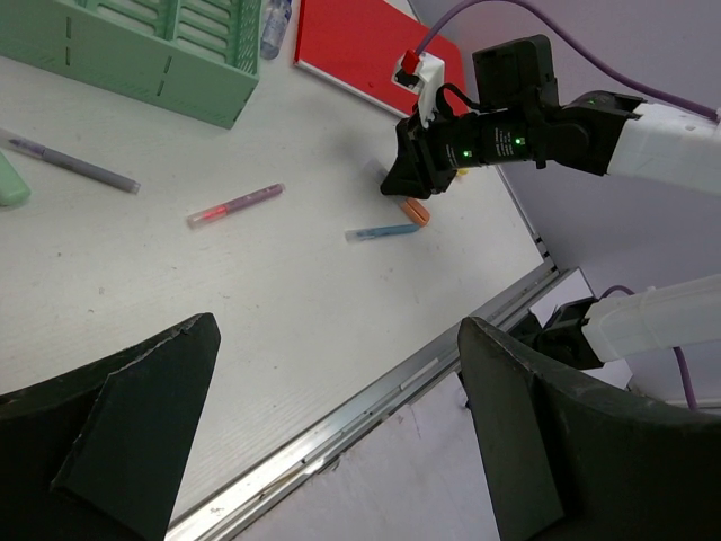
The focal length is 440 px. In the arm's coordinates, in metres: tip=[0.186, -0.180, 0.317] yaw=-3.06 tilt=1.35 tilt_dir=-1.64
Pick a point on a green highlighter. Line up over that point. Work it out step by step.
Green highlighter: at (20, 194)
Going straight down, the gripper lands at: (154, 411)
Error right in the picture ≈ -0.136 m
Error up in the picture ≈ 0.161 m
Picture right, in the arm's axes = (cos(yaw), sin(yaw)) = (cos(-3.06), sin(-3.06)) = (-0.997, -0.082)
Picture up, in the arm's axes = (-sin(yaw), cos(yaw)) = (0.082, -0.997)
Move = error right × picture right + error up × picture up = -0.136 × (-0.997, -0.082) + 0.161 × (0.082, -0.997) = (0.149, -0.149) m
Goal = tip + move = (0.186, -0.180) + (0.149, -0.149) = (0.335, -0.329) m
Length of the move = √(0.149² + (-0.149)²) = 0.211 m
Lined up before moving (within 0.02 m)? 0.211 ≥ 0.02, so no
